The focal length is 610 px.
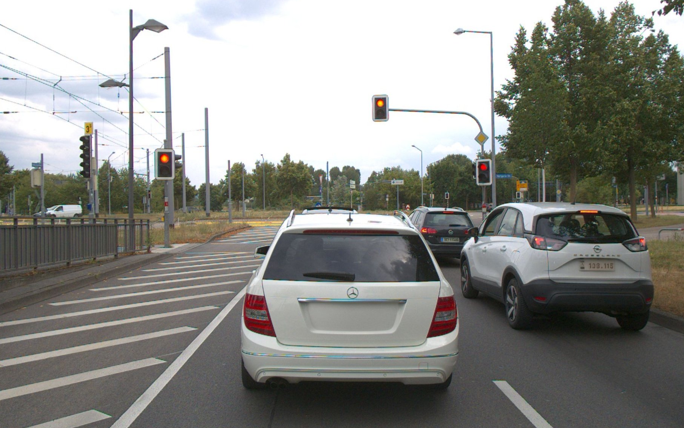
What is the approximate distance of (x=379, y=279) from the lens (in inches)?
168

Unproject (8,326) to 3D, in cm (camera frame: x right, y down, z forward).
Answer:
(-418, 134, 767)

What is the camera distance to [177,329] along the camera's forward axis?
295 inches

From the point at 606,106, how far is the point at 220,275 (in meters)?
26.1

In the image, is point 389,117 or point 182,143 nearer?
point 389,117

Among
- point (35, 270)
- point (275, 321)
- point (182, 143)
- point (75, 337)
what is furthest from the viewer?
point (182, 143)

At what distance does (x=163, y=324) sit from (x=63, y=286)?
141 inches

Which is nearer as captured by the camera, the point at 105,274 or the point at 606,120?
the point at 105,274

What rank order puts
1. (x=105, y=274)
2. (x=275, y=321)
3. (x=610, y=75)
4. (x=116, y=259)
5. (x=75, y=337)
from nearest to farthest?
(x=275, y=321) < (x=75, y=337) < (x=105, y=274) < (x=116, y=259) < (x=610, y=75)

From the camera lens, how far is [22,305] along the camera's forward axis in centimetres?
893

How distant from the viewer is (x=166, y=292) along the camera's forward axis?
34.6 ft

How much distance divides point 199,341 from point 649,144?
3569cm

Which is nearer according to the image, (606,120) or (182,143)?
(606,120)

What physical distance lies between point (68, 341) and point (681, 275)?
1037cm

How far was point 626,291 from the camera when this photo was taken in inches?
285

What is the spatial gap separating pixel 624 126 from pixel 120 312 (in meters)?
28.6

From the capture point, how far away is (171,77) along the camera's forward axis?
2988 cm

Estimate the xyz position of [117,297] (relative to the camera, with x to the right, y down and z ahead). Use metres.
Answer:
(-3.70, 1.31, 10.07)

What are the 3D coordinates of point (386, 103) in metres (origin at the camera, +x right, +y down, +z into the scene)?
(1.74, -4.16, 24.11)

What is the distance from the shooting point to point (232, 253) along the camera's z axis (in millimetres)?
18657

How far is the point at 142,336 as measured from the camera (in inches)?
279

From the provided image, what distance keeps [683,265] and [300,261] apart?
11472mm

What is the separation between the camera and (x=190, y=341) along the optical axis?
22.6 ft
